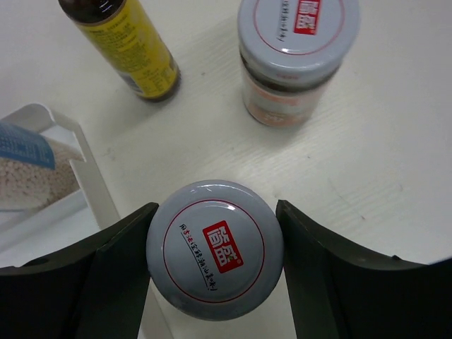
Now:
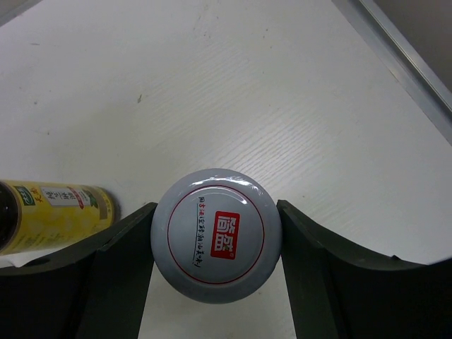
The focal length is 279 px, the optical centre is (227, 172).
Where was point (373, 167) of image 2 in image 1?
[424, 49]
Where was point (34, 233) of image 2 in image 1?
[132, 19]
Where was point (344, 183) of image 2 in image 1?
[394, 62]
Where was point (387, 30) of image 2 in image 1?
out of view
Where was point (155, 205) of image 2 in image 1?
on the gripper
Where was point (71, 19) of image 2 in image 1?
out of view
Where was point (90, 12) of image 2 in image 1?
out of view
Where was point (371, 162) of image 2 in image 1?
[422, 45]
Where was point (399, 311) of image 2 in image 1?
on the gripper
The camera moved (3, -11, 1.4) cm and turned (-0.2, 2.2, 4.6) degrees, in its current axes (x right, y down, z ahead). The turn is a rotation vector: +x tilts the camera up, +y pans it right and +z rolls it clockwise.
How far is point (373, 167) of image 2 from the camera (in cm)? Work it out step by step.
Same point in image 1: (424, 49)
Lens distortion: small
With the camera's turn undone = (424, 49) rotated by (0.2, -2.2, -4.6) degrees = (399, 36)
Parallax in y = 36 - 167 = -131 px
Pixels from centre = 36 - 172 = -136 px
Depth = (focal length * move down - pixels from centre * move ahead) / parallax = (279 * (-11) - (-136) * 1.4) / (-131) = (-3069 - (-190.4)) / (-131) = -2878.6 / (-131) = 22.0 cm
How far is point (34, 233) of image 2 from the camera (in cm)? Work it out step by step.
Same point in image 1: (132, 19)
Lens distortion: small
With the camera's turn undone = (132, 19) rotated by (0.2, -2.2, -4.6) degrees = (107, 24)
Parallax in y = 24 - 233 = -209 px
Pixels from centre = 24 - 172 = -148 px
Depth = (focal length * move down - pixels from centre * move ahead) / parallax = (279 * (-11) - (-148) * 1.4) / (-209) = (-3069 - (-207.2)) / (-209) = -2861.8 / (-209) = 13.7 cm
